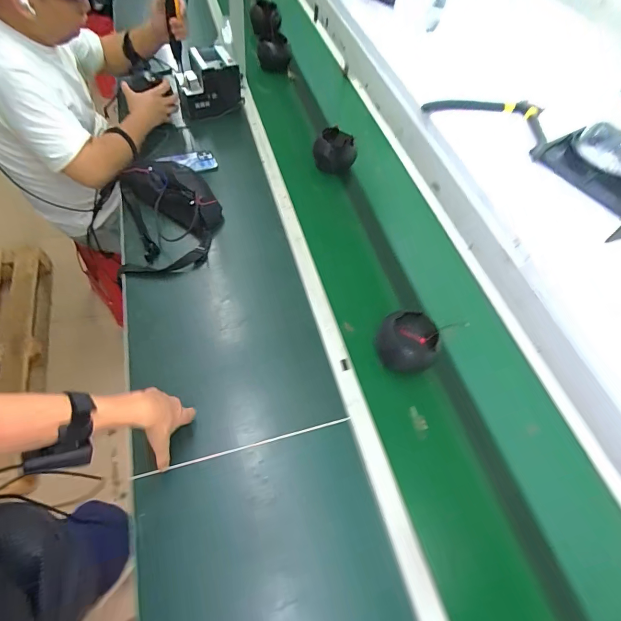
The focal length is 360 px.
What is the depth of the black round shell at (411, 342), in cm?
76.3
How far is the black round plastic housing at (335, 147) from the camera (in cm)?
108.9
